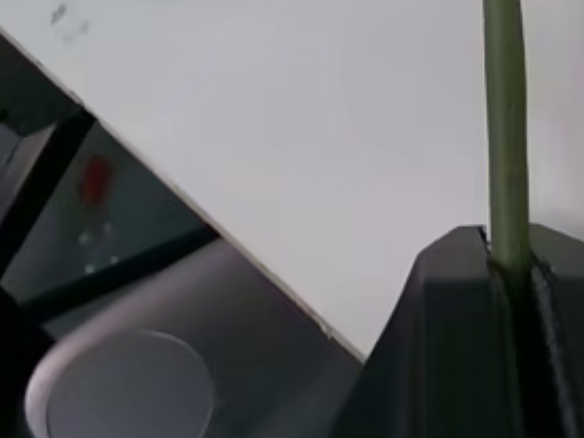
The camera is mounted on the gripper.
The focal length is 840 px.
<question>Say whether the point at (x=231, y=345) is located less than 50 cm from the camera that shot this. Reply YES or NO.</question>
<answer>YES</answer>
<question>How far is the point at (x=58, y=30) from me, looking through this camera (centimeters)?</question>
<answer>about 16.4 cm</answer>
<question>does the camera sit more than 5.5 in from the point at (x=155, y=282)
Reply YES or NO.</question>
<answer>YES</answer>
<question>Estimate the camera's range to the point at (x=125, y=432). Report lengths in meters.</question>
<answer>about 0.291 m</answer>
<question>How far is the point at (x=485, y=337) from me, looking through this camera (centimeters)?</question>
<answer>about 6.5 cm</answer>
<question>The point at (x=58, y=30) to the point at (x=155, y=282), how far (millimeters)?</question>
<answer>about 174 mm</answer>
